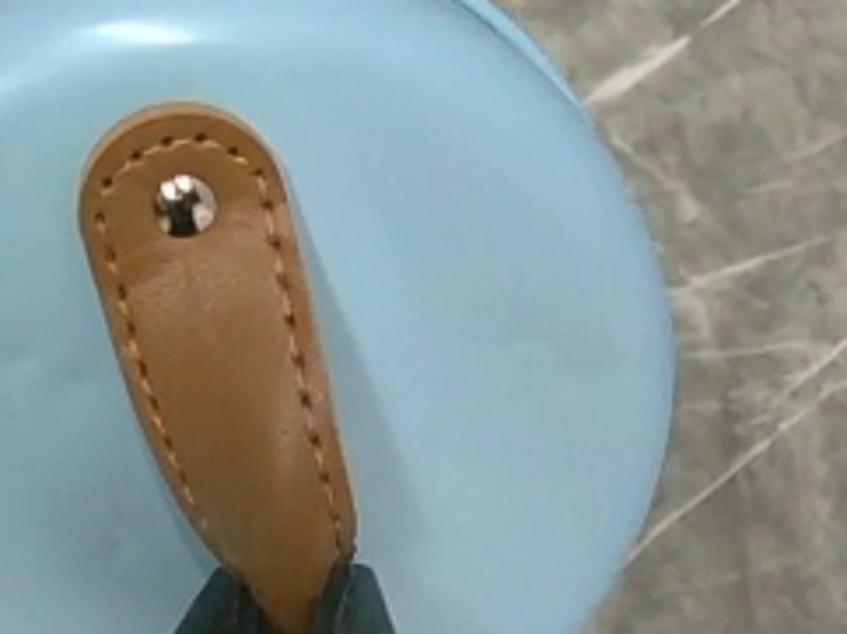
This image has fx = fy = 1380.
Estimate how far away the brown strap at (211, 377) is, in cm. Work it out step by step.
Actual size: about 1.8 cm
Edge pixels: (134, 397), (321, 350)
Size in pixels = sqrt((321 - 134)^2 + (397 - 350)^2) = 193 px
Depth = focal length * actual size / size in pixels = 1380 * 1.8 / 193 = 12.9 cm
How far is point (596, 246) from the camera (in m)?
0.14
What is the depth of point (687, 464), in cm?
38.6
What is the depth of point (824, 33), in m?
0.38
